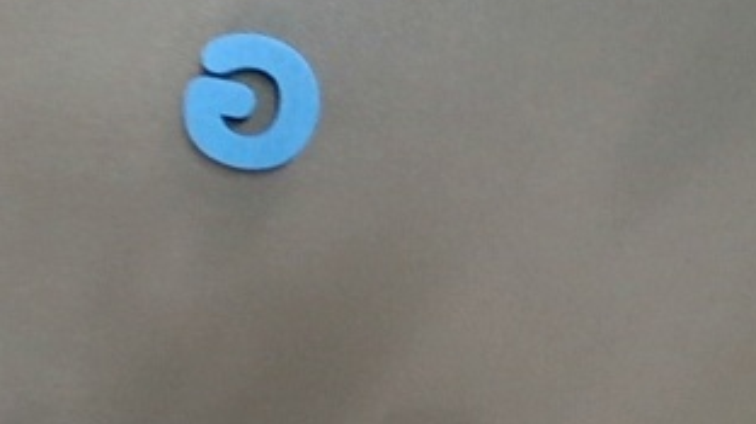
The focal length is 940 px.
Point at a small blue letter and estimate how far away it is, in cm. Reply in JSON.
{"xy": [214, 105], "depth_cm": 21.8}
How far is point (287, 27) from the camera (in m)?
0.223
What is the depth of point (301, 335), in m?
0.232
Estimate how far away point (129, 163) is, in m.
0.226
